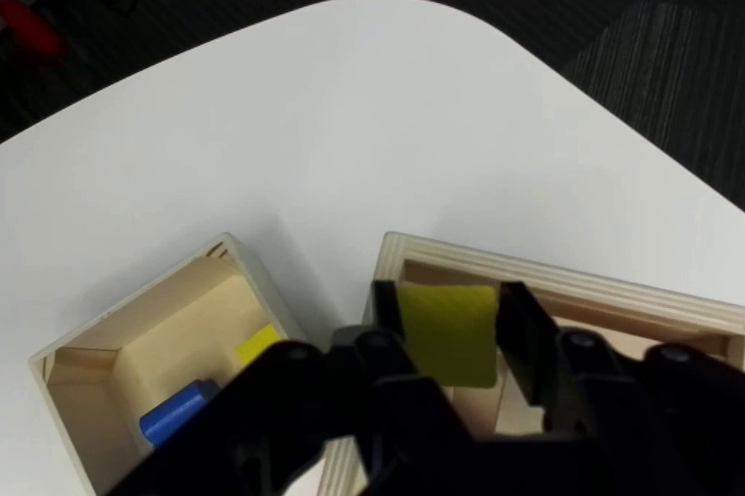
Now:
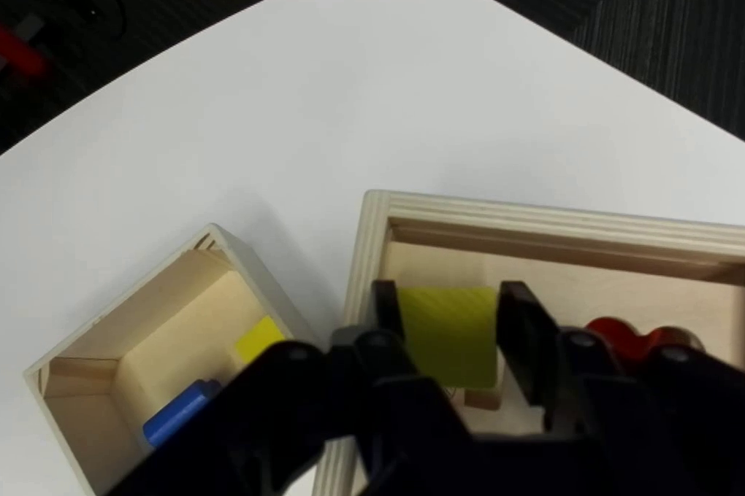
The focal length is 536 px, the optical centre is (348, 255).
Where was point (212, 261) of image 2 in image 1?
[220, 266]
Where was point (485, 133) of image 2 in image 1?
[491, 168]
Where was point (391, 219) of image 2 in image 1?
[407, 261]
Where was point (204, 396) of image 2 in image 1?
[201, 396]
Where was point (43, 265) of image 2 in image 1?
[48, 250]
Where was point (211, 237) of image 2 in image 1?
[224, 246]
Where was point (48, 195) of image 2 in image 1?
[59, 181]
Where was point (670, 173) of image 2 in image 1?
[660, 224]
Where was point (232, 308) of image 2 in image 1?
[233, 312]
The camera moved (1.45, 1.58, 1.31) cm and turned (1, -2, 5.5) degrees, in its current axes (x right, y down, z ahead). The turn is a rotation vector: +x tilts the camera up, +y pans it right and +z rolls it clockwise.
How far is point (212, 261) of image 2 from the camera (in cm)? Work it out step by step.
Same point in image 1: (220, 266)
Lens distortion: small
Without the rotation = (220, 266) rotated by (-1, 2, -5.5) degrees = (242, 286)
Parallax in x = 242 - 212 = 30 px
Pixels from centre = 242 - 348 = -106 px
Depth = (focal length * move right - pixels from centre * move ahead) / parallax = (536 * 1.45 - (-106) * 1.31) / 30 = (777.2 - (-138.86)) / 30 = 916.06 / 30 = 30.5 cm
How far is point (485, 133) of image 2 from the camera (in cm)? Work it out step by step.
Same point in image 1: (491, 168)
Lens distortion: small
Without the rotation = (491, 168) rotated by (-1, 2, -5.5) degrees = (502, 162)
Parallax in y = 162 - 133 = 29 px
Pixels from centre = 162 - 255 = -93 px
Depth = (focal length * move down - pixels from centre * move ahead) / parallax = (536 * 1.58 - (-93) * 1.31) / 29 = (846.88 - (-121.83)) / 29 = 968.71 / 29 = 33.4 cm
